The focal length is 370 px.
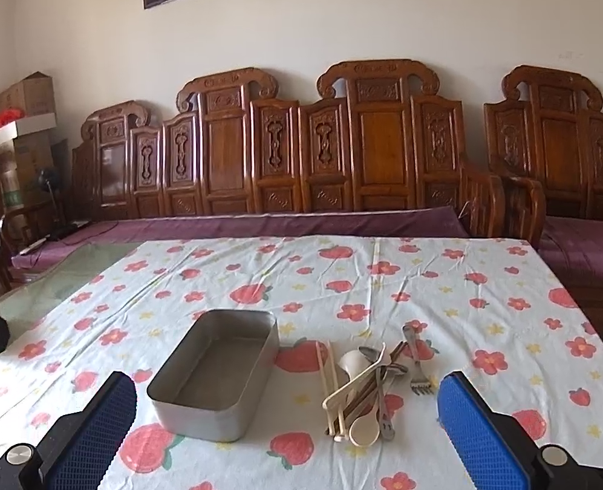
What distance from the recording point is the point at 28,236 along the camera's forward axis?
158.8cm

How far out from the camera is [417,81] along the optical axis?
1422mm

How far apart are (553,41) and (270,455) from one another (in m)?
1.835

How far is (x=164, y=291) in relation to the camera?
754mm

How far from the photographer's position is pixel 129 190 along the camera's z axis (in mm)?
1831

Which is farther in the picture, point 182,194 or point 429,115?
point 182,194

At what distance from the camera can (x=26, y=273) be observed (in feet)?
4.875

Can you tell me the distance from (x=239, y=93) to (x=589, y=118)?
1.594 m

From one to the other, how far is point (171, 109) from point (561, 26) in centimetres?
194.3

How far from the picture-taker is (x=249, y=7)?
1.484m

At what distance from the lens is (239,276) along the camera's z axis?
0.793 meters

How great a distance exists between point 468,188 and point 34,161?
2224 mm

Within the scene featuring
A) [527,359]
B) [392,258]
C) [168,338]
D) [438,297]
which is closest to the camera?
[527,359]

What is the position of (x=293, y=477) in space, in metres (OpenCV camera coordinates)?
(-0.006, 0.235, 0.326)

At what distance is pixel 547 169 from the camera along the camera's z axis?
130.8 cm

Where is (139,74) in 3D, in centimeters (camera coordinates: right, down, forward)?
(-85.2, -93.0, 171.8)

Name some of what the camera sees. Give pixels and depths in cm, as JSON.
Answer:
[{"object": "utensils", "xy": [368, 385], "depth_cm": 43.9}, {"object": "cream spoon", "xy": [360, 431], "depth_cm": 37.7}, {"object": "tin", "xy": [217, 377], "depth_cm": 48.5}, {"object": "metal fork", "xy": [417, 360], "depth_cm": 47.7}]

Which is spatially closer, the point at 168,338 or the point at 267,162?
the point at 168,338
